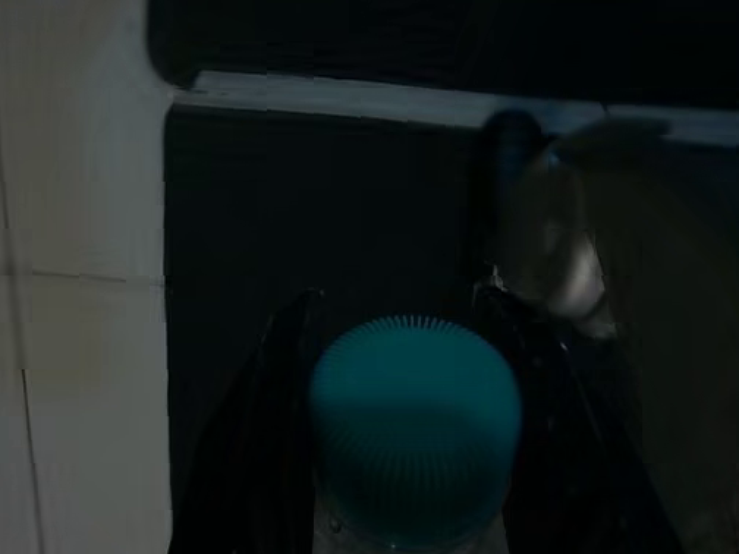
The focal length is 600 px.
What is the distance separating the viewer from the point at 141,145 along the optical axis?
602 mm

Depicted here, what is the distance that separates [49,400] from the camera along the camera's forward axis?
2.271 ft

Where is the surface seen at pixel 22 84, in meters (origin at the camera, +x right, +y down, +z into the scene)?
(-0.355, -0.198, 0.597)

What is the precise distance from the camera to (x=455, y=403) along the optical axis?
0.074m

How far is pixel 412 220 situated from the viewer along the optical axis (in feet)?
1.900

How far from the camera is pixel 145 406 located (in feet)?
2.220

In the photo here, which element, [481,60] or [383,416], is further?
[481,60]

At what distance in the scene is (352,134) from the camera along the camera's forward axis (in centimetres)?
57.1

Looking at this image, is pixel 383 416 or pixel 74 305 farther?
pixel 74 305

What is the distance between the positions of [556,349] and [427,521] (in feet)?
0.103

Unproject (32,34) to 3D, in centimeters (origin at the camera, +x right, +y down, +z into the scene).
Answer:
(-33.8, -24.4, 58.2)

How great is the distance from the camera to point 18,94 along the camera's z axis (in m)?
0.601

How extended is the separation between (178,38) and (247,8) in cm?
7.6

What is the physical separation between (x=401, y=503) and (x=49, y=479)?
789mm

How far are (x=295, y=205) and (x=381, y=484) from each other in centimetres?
53.9

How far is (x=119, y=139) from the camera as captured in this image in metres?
0.604

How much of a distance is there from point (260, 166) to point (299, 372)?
1.748ft

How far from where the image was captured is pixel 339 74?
1.837 ft

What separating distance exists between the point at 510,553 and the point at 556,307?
21.2 centimetres

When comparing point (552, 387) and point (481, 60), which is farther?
point (481, 60)

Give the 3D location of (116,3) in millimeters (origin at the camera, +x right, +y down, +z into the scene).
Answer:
(-247, -267, 567)
